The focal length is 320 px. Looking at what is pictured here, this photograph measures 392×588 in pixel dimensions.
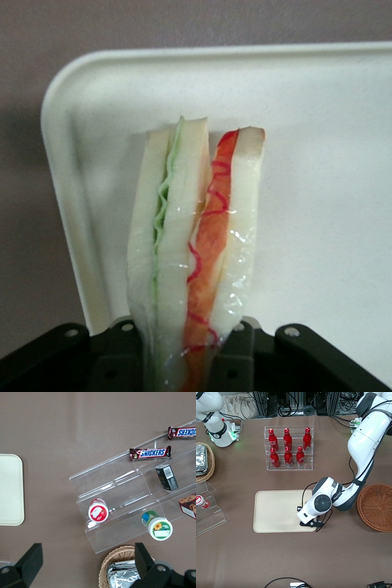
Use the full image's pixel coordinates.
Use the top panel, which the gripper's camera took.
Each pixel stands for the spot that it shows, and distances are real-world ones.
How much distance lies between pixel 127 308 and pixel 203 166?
0.12 metres

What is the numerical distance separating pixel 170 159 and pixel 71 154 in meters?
0.07

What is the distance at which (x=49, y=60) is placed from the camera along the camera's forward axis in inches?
6.00

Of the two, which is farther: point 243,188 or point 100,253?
point 100,253

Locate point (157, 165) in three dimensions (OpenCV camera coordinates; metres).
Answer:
(-0.016, -0.013, 0.133)

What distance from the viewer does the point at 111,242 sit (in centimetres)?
18.2

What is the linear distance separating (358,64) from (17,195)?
0.646 ft

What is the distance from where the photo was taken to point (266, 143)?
17.7 cm

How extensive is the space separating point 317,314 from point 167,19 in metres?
0.21

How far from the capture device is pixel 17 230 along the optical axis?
0.18 m

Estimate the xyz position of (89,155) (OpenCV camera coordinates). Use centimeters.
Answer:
(-5.5, -2.1, 16.9)

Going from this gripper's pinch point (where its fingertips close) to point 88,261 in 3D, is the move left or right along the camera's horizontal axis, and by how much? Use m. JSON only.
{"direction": "left", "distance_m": 0.059}

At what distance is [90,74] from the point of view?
0.16 metres

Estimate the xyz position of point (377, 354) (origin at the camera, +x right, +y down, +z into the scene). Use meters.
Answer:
(0.144, 0.126, 0.240)

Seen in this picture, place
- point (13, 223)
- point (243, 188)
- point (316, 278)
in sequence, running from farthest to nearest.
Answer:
point (316, 278), point (13, 223), point (243, 188)

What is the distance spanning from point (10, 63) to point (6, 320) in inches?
5.58

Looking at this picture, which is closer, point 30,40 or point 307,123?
point 30,40

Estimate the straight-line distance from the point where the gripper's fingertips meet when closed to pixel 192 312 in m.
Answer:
0.06

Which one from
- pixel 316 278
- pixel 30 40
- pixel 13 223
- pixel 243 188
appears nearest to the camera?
pixel 243 188

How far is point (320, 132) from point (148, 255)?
4.91 inches

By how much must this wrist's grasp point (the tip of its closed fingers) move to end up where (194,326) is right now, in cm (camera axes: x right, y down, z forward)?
(0.2, -1.2, -5.9)

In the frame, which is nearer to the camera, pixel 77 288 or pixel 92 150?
pixel 92 150

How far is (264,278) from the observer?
205 mm

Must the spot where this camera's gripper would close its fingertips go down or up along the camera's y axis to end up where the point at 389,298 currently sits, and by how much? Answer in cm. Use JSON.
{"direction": "down", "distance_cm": 2.2}

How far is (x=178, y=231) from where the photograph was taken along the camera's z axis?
0.378ft

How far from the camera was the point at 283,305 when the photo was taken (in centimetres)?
21.4

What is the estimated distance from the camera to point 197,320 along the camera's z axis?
0.10 meters
